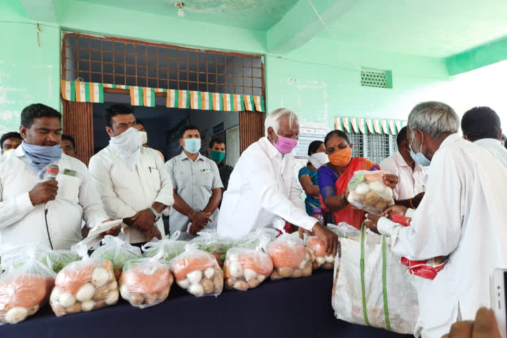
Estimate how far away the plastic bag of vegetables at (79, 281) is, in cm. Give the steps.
Edges: (49, 296), (119, 296)
Actual size ≈ 25.9 cm
Size in the image = 119 - 49 = 70 px
Focal length ≈ 370 px
Depth = focal length × actual size / size in the image = 370 × 25.9 / 70 = 136.9 cm
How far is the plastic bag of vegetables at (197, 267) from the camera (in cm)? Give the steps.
Edges: (171, 270), (222, 270)
Actual size ≈ 21.7 cm
Size in the image = 222 - 171 = 51 px
Depth = focal length × actual size / size in the image = 370 × 21.7 / 51 = 157.4 cm
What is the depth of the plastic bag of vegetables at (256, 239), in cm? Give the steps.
Edges: (233, 246), (280, 231)
Actual size ≈ 25.0 cm
Size in the image = √((280 - 233)² + (246 - 231)²) = 49 px
Depth = focal length × actual size / size in the image = 370 × 25.0 / 49 = 188.8 cm
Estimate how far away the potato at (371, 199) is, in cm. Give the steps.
Edges: (364, 198), (379, 198)
Actual size ≈ 7.9 cm
Size in the image = 379 - 364 = 15 px
Depth = focal length × actual size / size in the image = 370 × 7.9 / 15 = 194.9 cm
